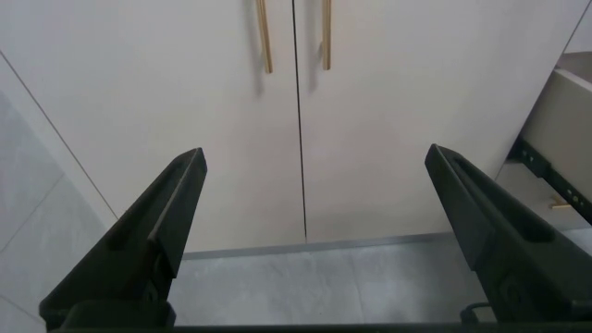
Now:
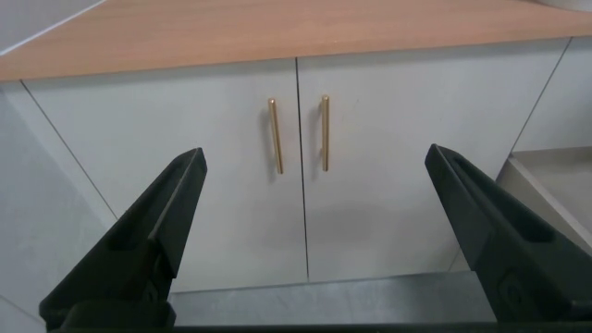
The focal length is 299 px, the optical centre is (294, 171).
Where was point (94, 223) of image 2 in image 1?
[41, 151]
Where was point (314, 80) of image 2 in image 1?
out of view
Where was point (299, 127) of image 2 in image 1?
[292, 5]
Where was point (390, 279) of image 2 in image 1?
[400, 243]
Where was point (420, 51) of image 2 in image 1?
out of view
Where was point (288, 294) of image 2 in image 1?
[283, 261]
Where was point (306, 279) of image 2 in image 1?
[304, 241]
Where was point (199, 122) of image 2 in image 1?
out of view
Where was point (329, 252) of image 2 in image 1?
[331, 202]
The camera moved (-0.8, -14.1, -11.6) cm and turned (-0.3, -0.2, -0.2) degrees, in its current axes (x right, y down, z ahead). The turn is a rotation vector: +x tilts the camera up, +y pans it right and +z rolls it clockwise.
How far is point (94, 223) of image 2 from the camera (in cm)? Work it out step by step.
Match in image 1: (41, 151)
Lens distortion: too large to triangulate
Depth by eye ≈ 59.3 cm
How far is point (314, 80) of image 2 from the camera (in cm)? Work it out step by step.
Match in image 1: out of view, so can't triangulate
Depth by eye ≈ 43.6 cm
